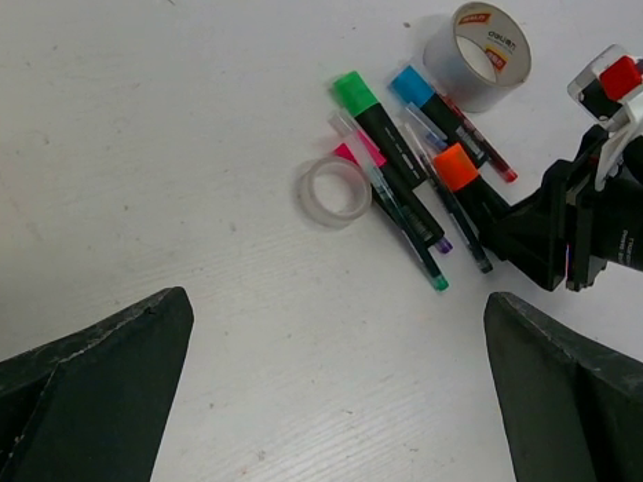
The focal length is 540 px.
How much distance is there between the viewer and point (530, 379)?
0.360 feet

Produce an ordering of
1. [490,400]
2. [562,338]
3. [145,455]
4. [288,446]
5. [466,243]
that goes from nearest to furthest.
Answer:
[562,338], [145,455], [288,446], [490,400], [466,243]

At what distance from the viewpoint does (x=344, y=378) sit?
0.380 metres

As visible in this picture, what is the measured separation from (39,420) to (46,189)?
29.4cm

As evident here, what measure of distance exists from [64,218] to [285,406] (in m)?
0.184

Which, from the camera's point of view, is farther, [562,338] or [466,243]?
[466,243]

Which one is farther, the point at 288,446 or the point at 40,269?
the point at 288,446

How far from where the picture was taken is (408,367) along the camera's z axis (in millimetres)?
399

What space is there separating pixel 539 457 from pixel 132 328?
0.087 m

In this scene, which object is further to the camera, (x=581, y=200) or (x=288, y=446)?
(x=288, y=446)

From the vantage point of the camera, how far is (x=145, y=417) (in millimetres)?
123

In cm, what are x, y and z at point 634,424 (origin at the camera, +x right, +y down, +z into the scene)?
(4.1, 2.4, 6.8)

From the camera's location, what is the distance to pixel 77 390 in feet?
0.309

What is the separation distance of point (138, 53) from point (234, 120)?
0.080m

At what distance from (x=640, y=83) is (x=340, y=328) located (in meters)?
0.245

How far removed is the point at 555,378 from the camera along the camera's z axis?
0.095 meters

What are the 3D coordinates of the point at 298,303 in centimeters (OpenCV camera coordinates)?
(-1.6, 4.4, 38.1)

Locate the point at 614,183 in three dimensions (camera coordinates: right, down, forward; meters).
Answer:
(0.189, -0.037, 0.335)

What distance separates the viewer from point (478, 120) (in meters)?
0.485

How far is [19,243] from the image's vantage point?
0.330 m

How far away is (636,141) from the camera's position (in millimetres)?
325

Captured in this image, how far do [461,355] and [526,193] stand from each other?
0.549 ft

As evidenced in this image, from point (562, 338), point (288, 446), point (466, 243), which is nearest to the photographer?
point (562, 338)
